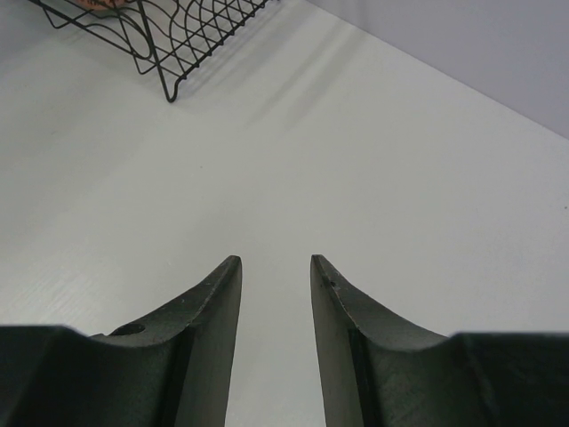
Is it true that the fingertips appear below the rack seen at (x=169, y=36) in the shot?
yes
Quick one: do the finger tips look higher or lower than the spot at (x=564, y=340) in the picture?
higher
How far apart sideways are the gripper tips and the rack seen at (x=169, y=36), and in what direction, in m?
left 0.152
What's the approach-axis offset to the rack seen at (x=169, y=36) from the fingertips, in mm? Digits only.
412
